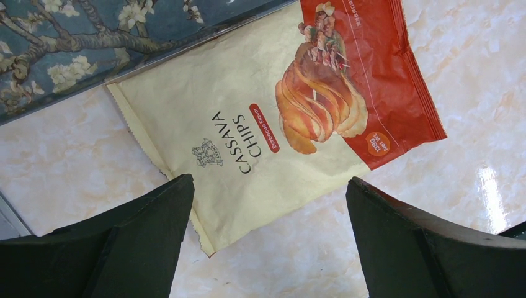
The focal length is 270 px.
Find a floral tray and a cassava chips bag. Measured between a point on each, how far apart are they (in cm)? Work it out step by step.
Floral tray: pixel (75, 43), depth: about 24.1 cm
Cassava chips bag: pixel (289, 105), depth: about 26.2 cm
Gap in the image plane: about 20.3 cm
Depth gap = 26.2 - 24.1 = 2.1 cm
Straight-line distance = sqrt(gap in the image plane^2 + depth gap^2) = sqrt(20.3^2 + 2.1^2) = 20.4 cm
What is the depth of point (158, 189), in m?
0.119
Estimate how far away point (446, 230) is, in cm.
7.7
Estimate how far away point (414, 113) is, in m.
0.292
